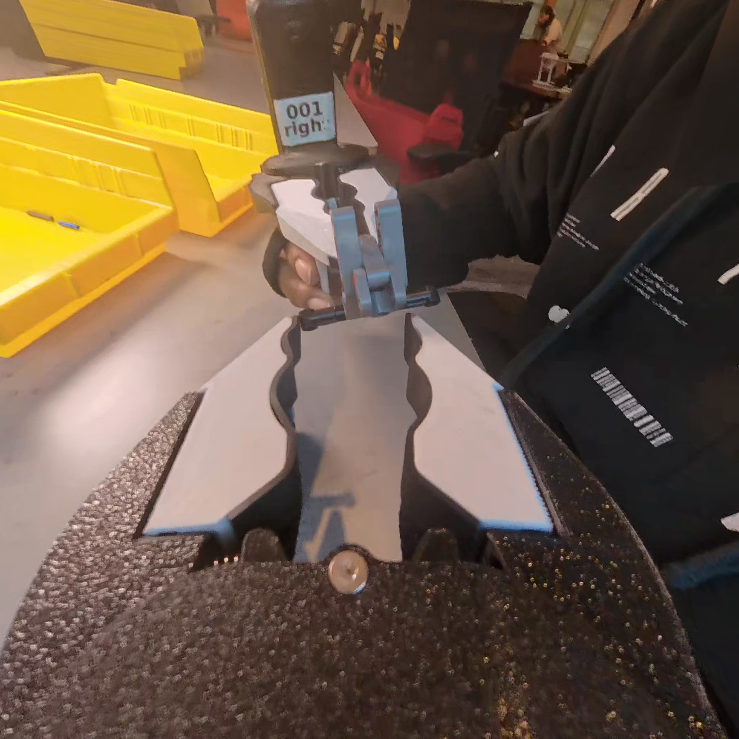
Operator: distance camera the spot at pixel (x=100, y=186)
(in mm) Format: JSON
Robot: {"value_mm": 339}
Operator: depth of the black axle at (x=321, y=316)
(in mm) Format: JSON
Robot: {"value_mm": 140}
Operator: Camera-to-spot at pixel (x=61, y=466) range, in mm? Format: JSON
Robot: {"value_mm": 205}
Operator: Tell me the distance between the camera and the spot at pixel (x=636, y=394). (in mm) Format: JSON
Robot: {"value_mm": 197}
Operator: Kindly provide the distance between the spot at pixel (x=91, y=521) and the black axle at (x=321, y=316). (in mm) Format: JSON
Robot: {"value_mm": 97}
